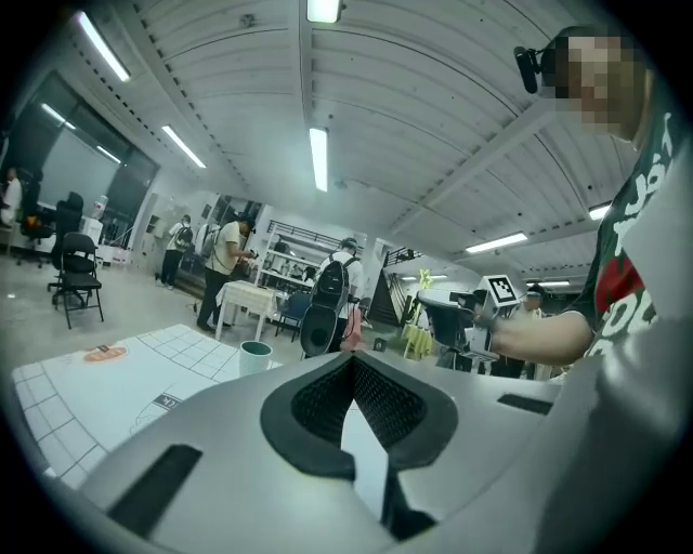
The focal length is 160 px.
**Find the real distance, not the image one, between the surface at 403,183 and the surface at 278,165. In feet, please. Roughly is fine. Just the number.**
7

**Estimate how far from the lens the surface at 403,183 is. In feet, please. Roughly is fine. Just the number.**
7

**Depth to the surface at 413,227, please. In feet, please. Roughly is fine. Just the number.**
12

**What's the range from the camera to the surface at 366,192? In feet, please. Roughly is fine. Just the number.**
9

**How far from the camera would you say the surface at 300,169 is? In feet, please. Roughly is fine. Just the number.**
8

**Can you tell me whether the surface at 311,190 or the surface at 278,165 is closer to the camera?**
surface at 278,165

